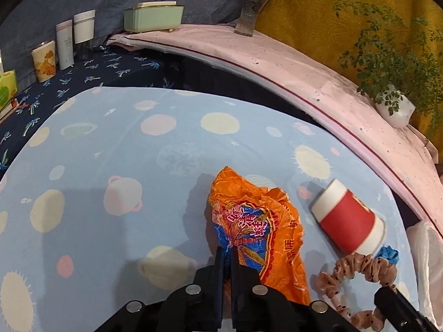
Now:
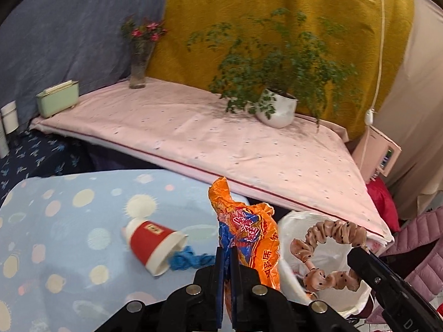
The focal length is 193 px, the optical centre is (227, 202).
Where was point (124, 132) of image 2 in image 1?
[268, 66]
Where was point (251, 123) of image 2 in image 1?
[375, 113]
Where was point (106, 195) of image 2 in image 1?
[259, 130]
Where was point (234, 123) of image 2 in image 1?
[363, 106]
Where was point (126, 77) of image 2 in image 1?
[227, 23]
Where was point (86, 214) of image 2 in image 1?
[232, 147]
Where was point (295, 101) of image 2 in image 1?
[414, 108]
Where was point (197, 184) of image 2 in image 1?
[356, 158]
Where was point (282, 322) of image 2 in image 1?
on the gripper
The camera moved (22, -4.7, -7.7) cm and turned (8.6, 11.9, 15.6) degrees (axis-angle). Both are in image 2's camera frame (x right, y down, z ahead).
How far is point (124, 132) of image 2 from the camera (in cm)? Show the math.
Match in image 1: (268, 66)
Lens distortion: too large to triangulate
Depth: about 44.2 cm
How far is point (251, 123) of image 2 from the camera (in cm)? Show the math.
Match in image 1: (375, 113)
Lens distortion: too large to triangulate
Depth: about 67.6 cm
